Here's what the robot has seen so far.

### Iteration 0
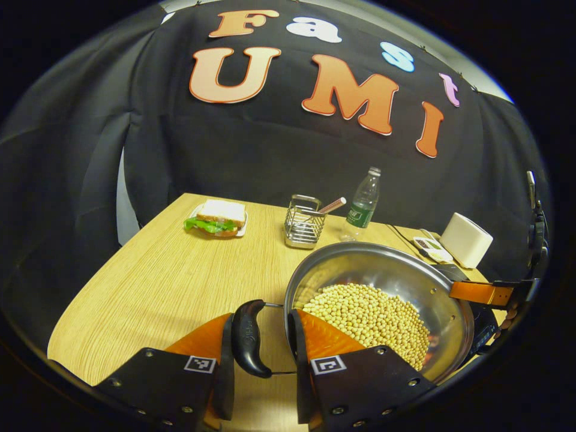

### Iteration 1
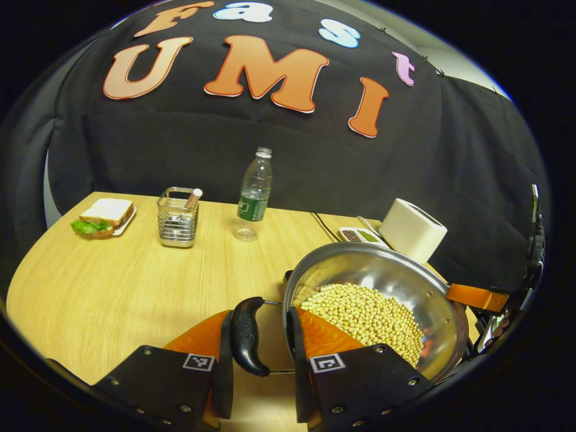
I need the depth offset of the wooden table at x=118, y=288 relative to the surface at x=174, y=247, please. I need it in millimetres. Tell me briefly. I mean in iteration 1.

Around -147 millimetres, I think.

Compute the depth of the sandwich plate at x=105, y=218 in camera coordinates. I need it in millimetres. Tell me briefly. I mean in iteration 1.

Close to 262 millimetres.

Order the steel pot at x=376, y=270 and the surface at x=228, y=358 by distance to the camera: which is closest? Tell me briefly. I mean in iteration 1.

The surface at x=228, y=358 is the nearer one.

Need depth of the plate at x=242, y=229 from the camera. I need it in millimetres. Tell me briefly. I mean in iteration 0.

About 433 millimetres from the camera.

